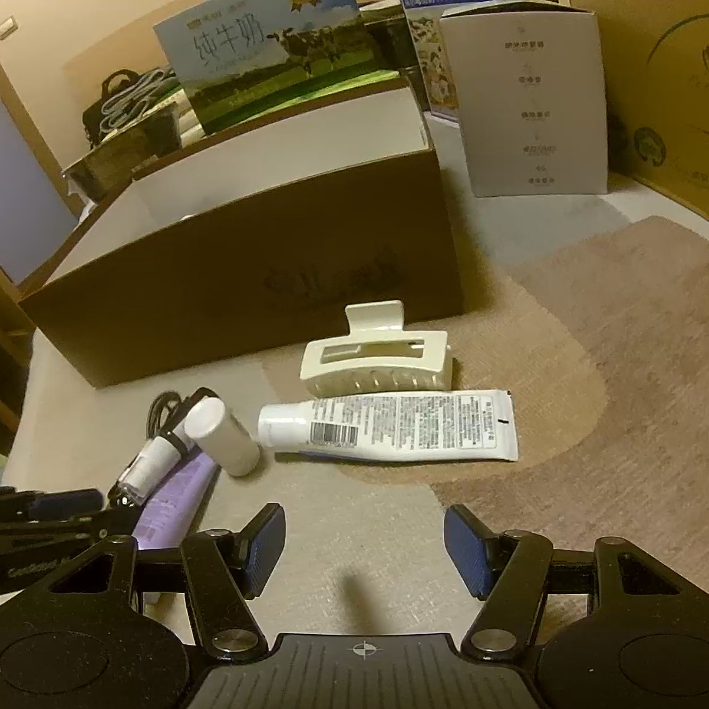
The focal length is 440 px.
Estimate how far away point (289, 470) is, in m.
0.25
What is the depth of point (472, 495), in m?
0.21
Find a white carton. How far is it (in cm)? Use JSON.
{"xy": [527, 65], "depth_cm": 25.8}
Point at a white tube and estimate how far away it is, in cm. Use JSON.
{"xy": [399, 426], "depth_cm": 23.6}
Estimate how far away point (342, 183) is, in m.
0.21
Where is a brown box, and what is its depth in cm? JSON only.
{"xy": [245, 240], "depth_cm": 24.3}
